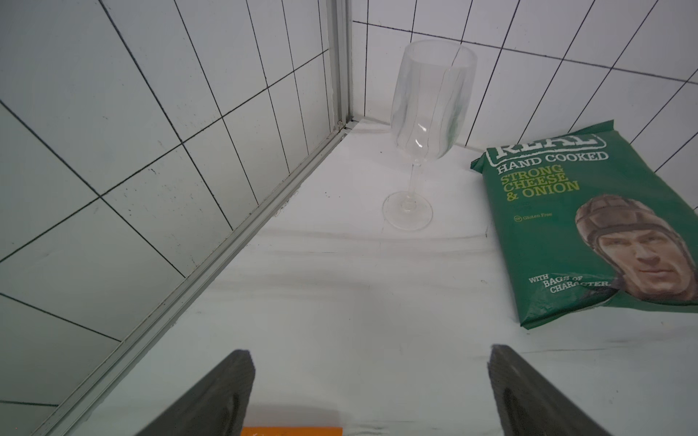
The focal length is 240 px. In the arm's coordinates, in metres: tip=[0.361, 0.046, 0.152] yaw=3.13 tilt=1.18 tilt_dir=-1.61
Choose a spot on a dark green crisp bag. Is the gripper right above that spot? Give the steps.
Dark green crisp bag: pixel (589, 234)
Spot straight below the gripper: (347, 401)
Offset right in the image ~ 0.239 m
Offset up in the image ~ 0.125 m
Image right, in the arm's axes = (cos(yaw), sin(yaw)) = (cos(3.13), sin(3.13)) = (-1.000, 0.012)
Image up, in the arm's axes = (-sin(yaw), cos(yaw)) = (-0.012, -1.000)
Move = offset right * image right + offset up * image up = 0.239 * (-1.000, 0.012) + 0.125 * (-0.012, -1.000) = (-0.240, -0.122) m
Target = tip + move = (0.361, 0.046) + (-0.240, -0.122) = (0.121, -0.076) m
Length of the move = sqrt((-0.240)**2 + (-0.122)**2) = 0.269 m
Lined up (within 0.02 m)? 0.269 >= 0.02, so no
